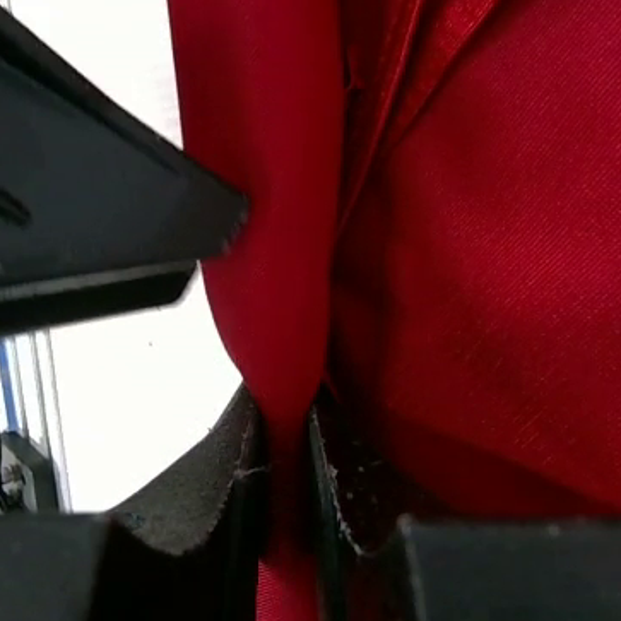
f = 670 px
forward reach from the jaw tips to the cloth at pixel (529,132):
0.8 centimetres
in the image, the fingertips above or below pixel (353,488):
above
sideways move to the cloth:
3.9 centimetres right
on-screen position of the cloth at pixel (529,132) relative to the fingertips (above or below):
above
